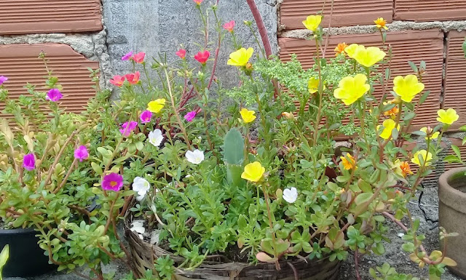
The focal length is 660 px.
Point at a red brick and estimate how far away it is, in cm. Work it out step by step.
Location: (398, 65)
Edges: (280, 38), (440, 72)
Apparent span = sqrt((440 - 280)^2 + (72 - 38)^2) = 164 px
Real span: about 26.7 cm
Distance = focal length * real span / apparent span = 660 * 26.7 / 164 = 107.5 cm
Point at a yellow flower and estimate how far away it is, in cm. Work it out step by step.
Location: (352, 89)
Edges: (335, 97), (366, 80)
Apparent span = sqrt((366 - 335)^2 + (97 - 80)^2) = 35 px
Real span: about 3.7 cm
Distance = focal length * real span / apparent span = 660 * 3.7 / 35 = 69.8 cm
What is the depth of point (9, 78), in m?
1.054
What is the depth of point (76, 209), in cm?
84.0
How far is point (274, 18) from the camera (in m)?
1.052
